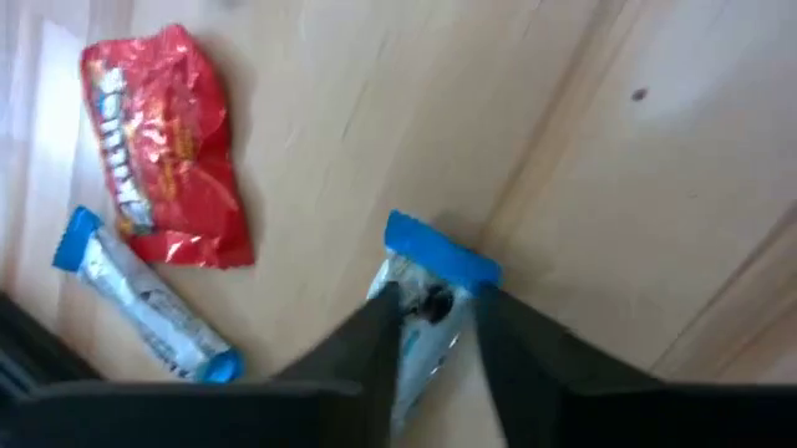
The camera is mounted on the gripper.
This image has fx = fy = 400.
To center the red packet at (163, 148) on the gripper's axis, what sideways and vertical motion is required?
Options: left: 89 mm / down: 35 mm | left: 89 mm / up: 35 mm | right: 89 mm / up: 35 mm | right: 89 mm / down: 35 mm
left: 89 mm / up: 35 mm
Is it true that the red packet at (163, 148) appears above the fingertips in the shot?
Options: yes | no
yes
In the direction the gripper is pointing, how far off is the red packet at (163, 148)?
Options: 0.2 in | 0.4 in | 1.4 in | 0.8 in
1.4 in
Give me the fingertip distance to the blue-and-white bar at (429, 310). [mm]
5 mm
